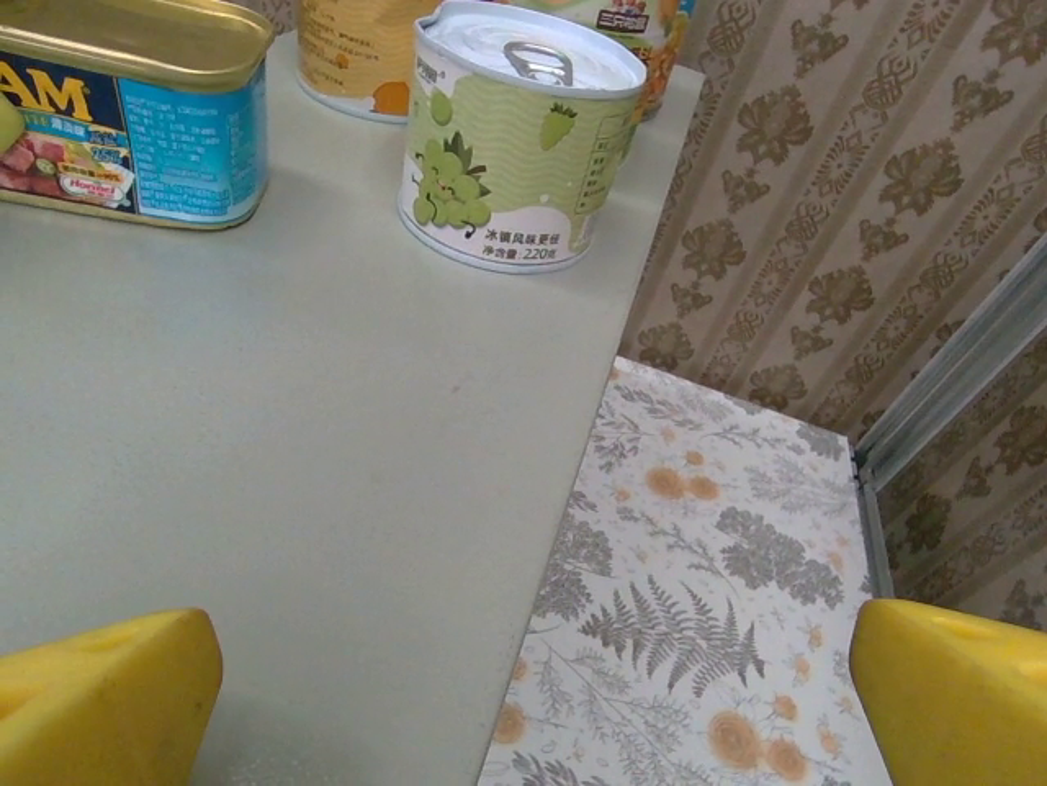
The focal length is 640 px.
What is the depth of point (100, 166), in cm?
17.7
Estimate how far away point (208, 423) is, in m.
0.14
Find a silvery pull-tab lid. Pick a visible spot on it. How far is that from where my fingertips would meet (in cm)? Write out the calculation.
Where the fingertips would meet: pixel (536, 636), depth ~ 9.3 cm
Silvery pull-tab lid: pixel (543, 64), depth ~ 19.1 cm
Forward = object depth - fingertip depth = 19.1 - 9.3 = 9.8 cm
Right of the fingertips ~ 0.4 cm
Down from the fingertips ~ -13.4 cm
Straight-line distance = sqrt(forward**2 + right**2 + down**2) = sqrt(9.8**2 + 0.4**2 + (-13.4)**2) = 16.6 cm
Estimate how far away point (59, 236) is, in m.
0.18
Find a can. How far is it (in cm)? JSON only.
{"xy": [525, 97], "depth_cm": 17.7}
